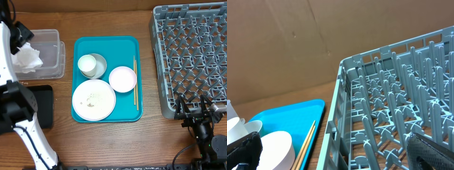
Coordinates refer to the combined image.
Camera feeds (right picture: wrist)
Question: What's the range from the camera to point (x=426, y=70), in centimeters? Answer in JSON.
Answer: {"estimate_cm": 36.9}

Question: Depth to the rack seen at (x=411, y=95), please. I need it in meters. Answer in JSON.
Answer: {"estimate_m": 0.342}

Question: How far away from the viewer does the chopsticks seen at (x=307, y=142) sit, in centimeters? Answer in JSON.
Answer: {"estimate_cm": 36.5}

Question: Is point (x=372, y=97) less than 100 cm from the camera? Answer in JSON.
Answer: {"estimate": true}

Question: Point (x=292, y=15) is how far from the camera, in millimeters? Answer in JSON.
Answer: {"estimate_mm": 547}

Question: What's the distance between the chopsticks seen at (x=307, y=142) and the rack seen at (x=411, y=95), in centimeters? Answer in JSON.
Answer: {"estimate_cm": 26.2}

